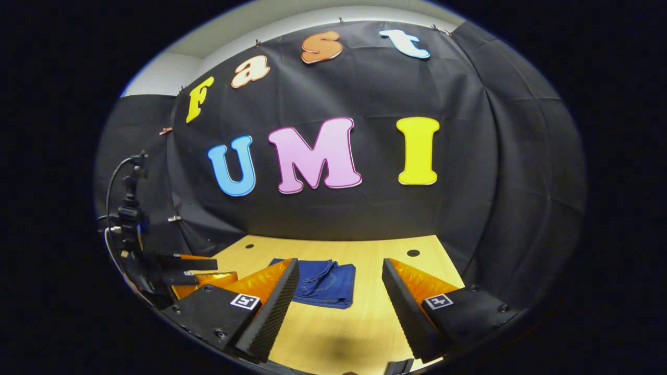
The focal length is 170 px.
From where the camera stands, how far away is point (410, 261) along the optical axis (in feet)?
1.754

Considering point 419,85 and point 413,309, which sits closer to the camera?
point 413,309

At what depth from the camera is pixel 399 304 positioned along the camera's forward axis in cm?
8.1

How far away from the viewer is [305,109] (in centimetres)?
58.7

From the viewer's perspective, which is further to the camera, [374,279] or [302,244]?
[302,244]

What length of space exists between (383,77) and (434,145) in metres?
0.355

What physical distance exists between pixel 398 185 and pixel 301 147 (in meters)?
0.429

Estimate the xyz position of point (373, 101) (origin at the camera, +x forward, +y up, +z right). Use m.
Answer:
(0.524, 0.381, 0.144)

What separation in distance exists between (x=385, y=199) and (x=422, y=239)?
11.07 inches

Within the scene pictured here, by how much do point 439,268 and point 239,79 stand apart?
51.14 inches

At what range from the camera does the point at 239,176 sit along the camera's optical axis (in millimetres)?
744

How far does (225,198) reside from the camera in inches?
31.36

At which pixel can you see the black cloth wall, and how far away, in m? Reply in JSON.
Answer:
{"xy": [333, 218], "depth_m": 0.748}

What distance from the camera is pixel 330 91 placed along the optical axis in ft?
1.772

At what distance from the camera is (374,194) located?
66.2 cm

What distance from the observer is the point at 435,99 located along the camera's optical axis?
0.457 m

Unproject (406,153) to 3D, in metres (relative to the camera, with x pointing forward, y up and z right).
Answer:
(0.575, 0.162, 0.274)

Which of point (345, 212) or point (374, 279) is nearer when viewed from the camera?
point (374, 279)
